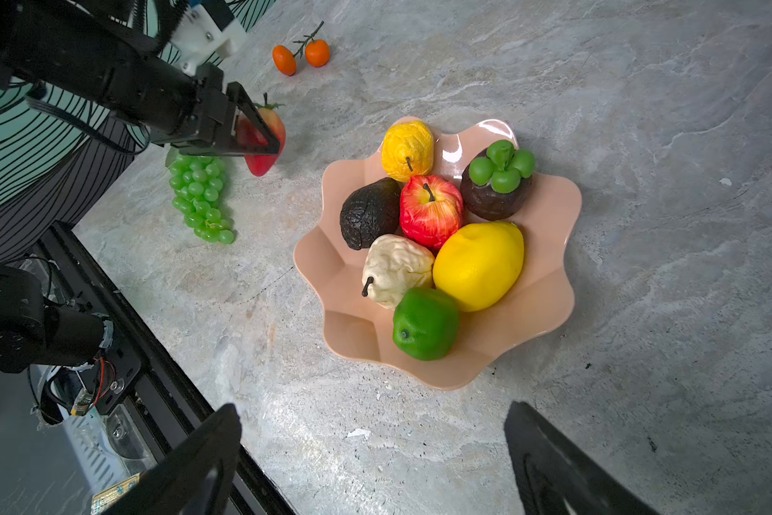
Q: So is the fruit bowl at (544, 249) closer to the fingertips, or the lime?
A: the lime
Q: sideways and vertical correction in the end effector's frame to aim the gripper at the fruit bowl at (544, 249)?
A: right by 0.149 m and down by 0.021 m
